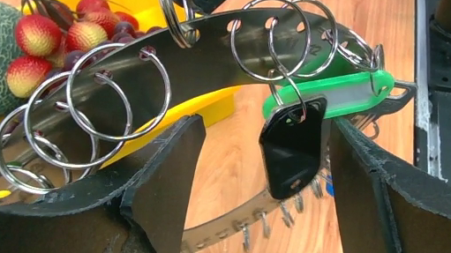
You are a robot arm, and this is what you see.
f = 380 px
* **the green key at pixel (352, 93) left-right relation to gripper:** right
